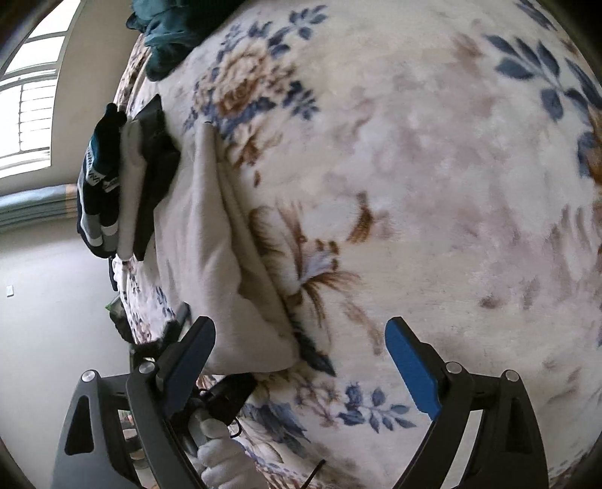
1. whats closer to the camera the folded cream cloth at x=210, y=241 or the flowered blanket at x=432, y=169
the flowered blanket
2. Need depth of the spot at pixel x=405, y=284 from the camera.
140 mm
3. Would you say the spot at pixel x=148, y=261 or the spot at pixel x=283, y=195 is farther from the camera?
the spot at pixel x=148, y=261
